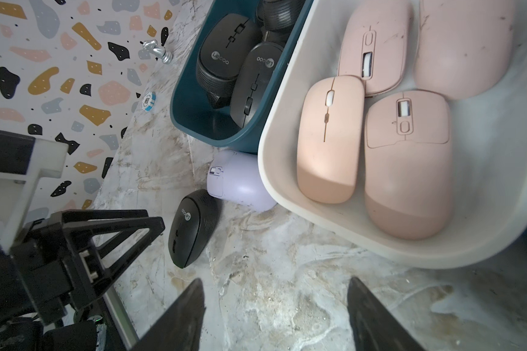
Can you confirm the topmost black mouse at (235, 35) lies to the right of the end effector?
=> no
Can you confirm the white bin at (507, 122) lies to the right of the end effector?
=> yes
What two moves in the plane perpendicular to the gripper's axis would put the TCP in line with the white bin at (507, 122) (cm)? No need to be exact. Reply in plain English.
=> The alignment correction needed for the white bin at (507, 122) in the tool frame is 15 cm to the right and 5 cm up.
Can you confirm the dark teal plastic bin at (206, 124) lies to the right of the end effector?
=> no
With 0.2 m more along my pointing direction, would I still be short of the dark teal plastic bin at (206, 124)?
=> yes
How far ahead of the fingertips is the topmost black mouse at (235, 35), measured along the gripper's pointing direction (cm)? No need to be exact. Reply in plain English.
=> Depth-wise, along the approach, the topmost black mouse at (235, 35) lies in front of the fingers by 21 cm.
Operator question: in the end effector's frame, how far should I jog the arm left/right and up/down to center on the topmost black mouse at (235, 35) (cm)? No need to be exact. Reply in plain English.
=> The in-plane displacement from the gripper axis to the topmost black mouse at (235, 35) amounts to 5 cm to the left and 12 cm up.
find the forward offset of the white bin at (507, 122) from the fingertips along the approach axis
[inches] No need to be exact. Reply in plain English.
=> In the pointing direction, the distance still to close between the jaws and the white bin at (507, 122) is 3 in.
